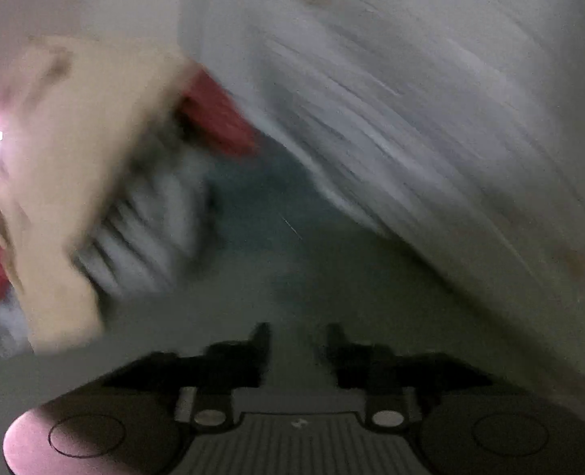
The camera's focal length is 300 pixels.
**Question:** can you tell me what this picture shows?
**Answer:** it's a blurry, dim close-up with two dark gripper fingers at the bottom, a dark grey surface, a big pale greyish thing on the right, and beige, grey and reddish shapes on the left.

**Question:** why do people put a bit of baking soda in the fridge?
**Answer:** it helps absorb unpleasant smells.

**Question:** Please report the distance between the lens and the point at [420, 107]. Use millimetres.
**Answer:** 337

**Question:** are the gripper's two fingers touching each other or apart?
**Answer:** apart

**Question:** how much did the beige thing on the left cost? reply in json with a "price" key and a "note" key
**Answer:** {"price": null, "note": "can't tell the price from a photo"}

